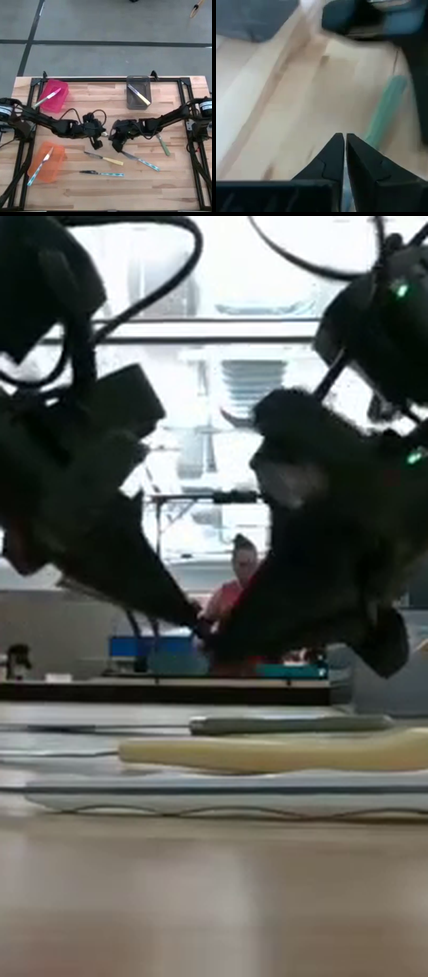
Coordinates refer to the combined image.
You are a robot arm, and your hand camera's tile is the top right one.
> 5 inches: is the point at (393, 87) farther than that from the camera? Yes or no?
yes
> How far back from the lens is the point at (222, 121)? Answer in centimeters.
19.3 centimeters
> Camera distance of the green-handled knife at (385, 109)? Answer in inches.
7.3 inches
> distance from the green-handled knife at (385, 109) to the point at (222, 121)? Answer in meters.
0.162 meters
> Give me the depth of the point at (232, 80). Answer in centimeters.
22.2 centimeters
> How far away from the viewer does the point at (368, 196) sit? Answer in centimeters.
6.5 centimeters
